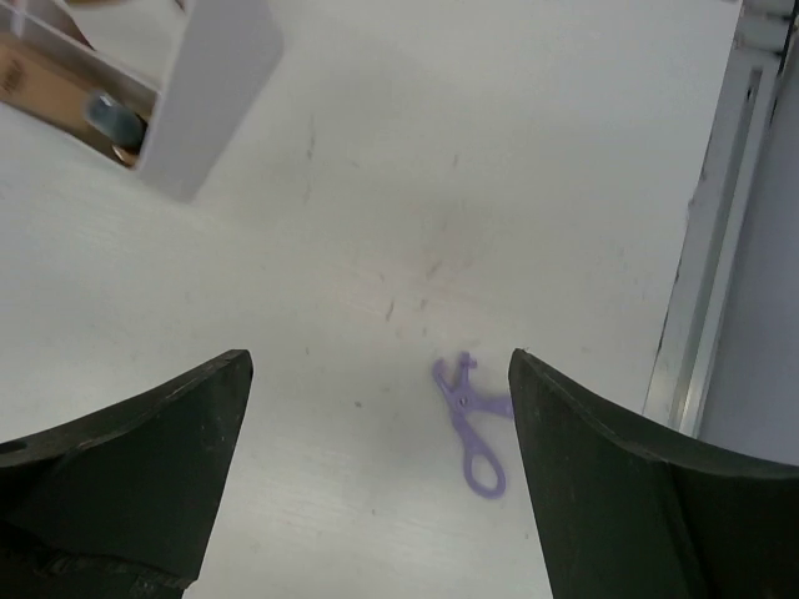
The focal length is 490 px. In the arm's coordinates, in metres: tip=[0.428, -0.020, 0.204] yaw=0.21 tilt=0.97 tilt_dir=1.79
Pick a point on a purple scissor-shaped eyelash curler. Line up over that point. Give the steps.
Purple scissor-shaped eyelash curler: pixel (465, 399)
Going straight down, the gripper lands at: (395, 352)
Offset right in the image: about 0.048 m
Offset up in the image: about -0.033 m
Image right, in the arm's axes = (cos(yaw), sin(yaw)) = (cos(0.21), sin(0.21)) = (0.978, 0.208)
Image up, in the arm's axes = (-sin(yaw), cos(yaw)) = (-0.208, 0.978)
Move = offset right * image right + offset up * image up = 0.048 * (0.978, 0.208) + (-0.033) * (-0.208, 0.978) = (0.054, -0.022) m
New position = tip + move = (0.428, -0.020) + (0.054, -0.022) = (0.482, -0.042) m
Distance to move = sqrt(0.054^2 + (-0.022)^2) = 0.058 m
Lined up before moving (within 0.02 m)? 0.058 >= 0.02, so no
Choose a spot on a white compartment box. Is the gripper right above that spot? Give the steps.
White compartment box: pixel (226, 55)
Going straight down, the gripper lands at: (395, 352)
Offset right in the image: about -0.110 m
Offset up in the image: about 0.191 m
Image right, in the arm's axes = (cos(yaw), sin(yaw)) = (cos(0.21), sin(0.21)) = (0.978, 0.208)
Image up, in the arm's axes = (-sin(yaw), cos(yaw)) = (-0.208, 0.978)
Move = offset right * image right + offset up * image up = -0.110 * (0.978, 0.208) + 0.191 * (-0.208, 0.978) = (-0.147, 0.164) m
New position = tip + move = (0.428, -0.020) + (-0.147, 0.164) = (0.281, 0.144) m
Distance to move = sqrt((-0.147)^2 + 0.164^2) = 0.220 m
Lined up (within 0.02 m)? 0.220 >= 0.02, so no
